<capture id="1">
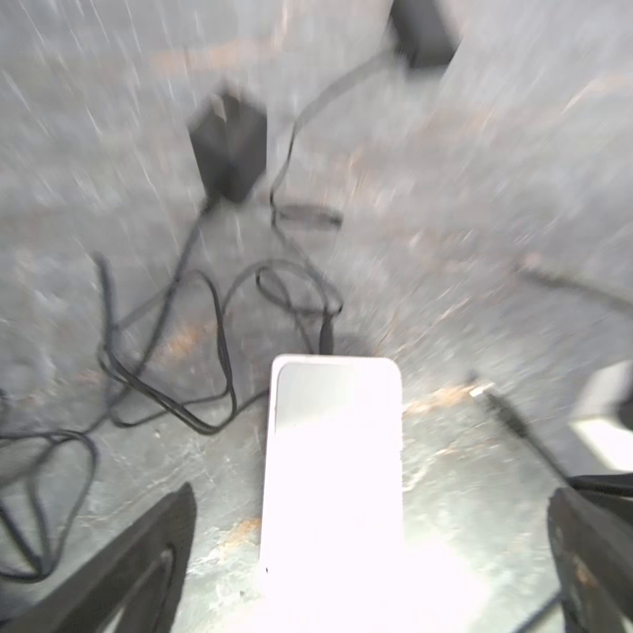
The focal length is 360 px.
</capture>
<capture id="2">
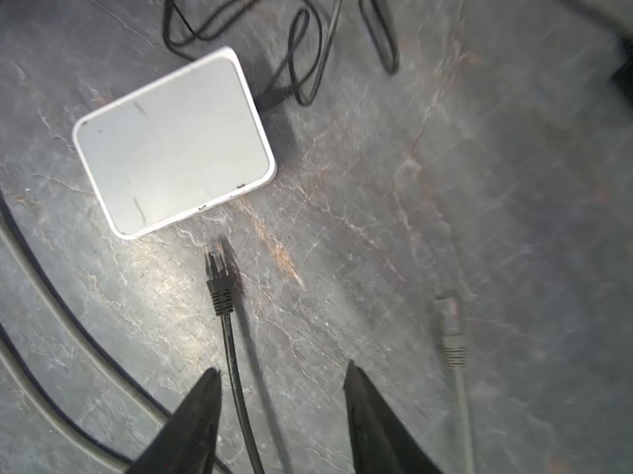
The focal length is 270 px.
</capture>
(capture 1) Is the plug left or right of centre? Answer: right
